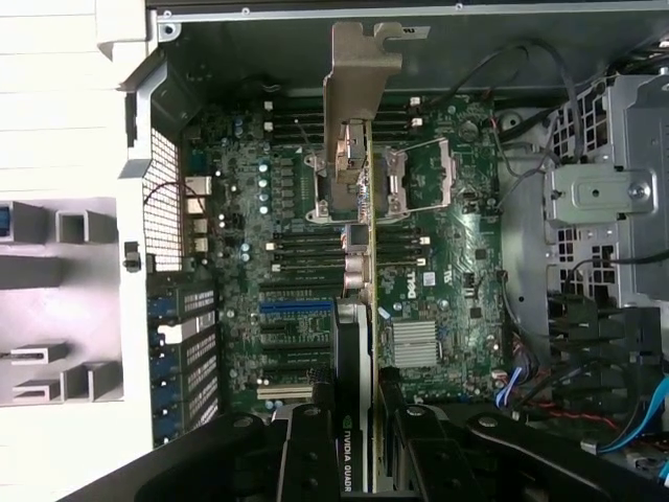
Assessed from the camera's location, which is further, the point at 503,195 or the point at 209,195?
the point at 503,195

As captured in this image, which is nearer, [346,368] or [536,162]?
[346,368]

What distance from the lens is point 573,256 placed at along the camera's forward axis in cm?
39.8

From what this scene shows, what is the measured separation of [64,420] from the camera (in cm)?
42.1

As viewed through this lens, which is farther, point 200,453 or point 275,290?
point 275,290

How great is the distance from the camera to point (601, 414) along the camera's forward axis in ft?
1.113

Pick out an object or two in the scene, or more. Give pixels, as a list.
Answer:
- gpu [358, 263]

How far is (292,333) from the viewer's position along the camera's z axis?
406mm

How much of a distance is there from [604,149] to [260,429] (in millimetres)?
378

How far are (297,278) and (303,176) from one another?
0.102 m

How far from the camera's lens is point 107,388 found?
0.400m

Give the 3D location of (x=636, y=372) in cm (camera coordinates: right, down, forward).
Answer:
(24.6, 9.5, 33.1)

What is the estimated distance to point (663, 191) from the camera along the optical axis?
1.122ft

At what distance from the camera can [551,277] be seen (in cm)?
43.0

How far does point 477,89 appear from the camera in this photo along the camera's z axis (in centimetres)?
40.9

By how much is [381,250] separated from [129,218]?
0.232 metres

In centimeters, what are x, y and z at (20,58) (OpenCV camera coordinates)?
(-32.8, -20.7, 42.6)

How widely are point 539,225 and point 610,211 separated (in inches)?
3.69
